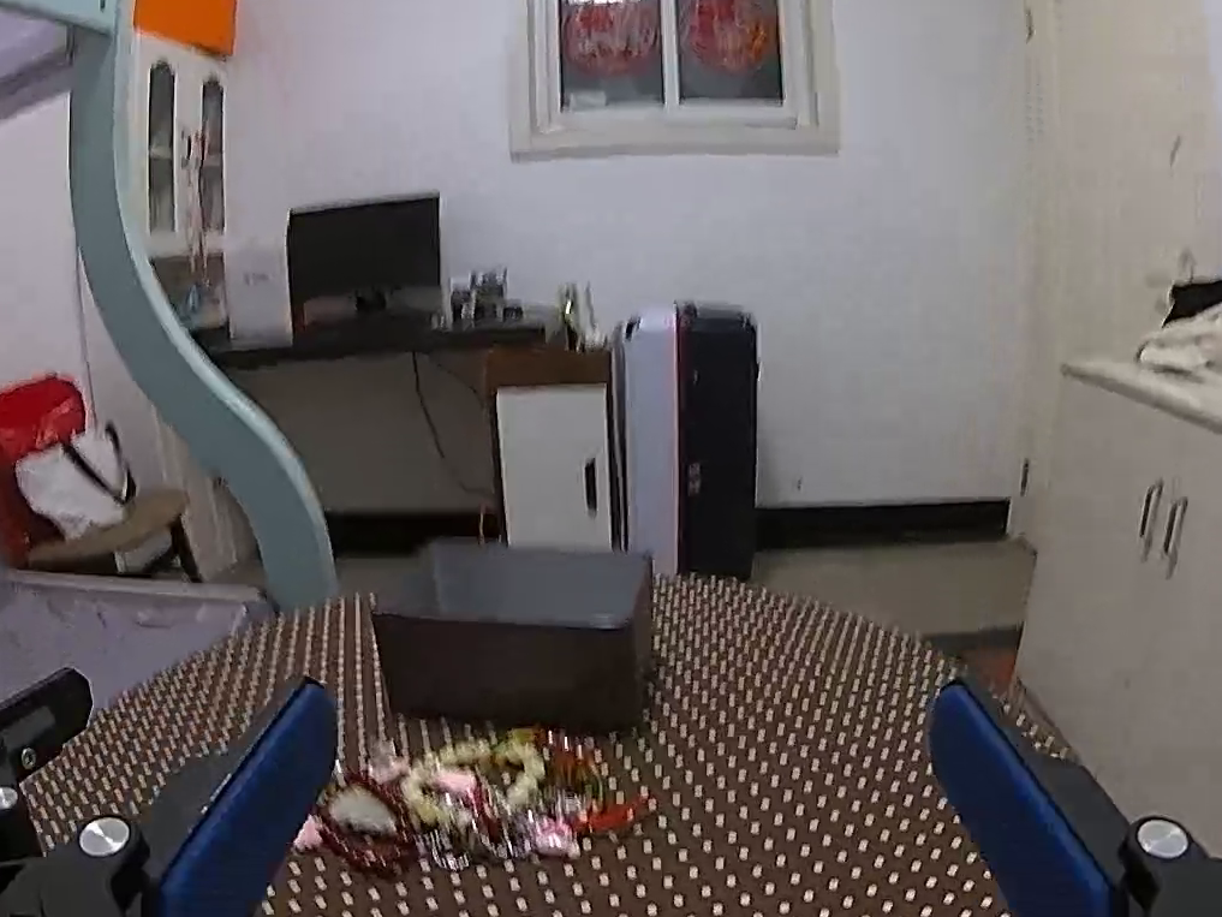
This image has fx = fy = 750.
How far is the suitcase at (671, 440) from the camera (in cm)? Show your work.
Actual span ≈ 33.5 cm
Opposite edges: (620, 440), (756, 441)
Span in the image = √((756 - 620)² + (441 - 440)²) = 136 px
Distance = focal length × actual span / span in the image = 750 × 33.5 / 136 = 184.7 cm
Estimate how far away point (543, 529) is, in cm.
182.0
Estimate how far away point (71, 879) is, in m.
0.054
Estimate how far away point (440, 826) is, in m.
0.293
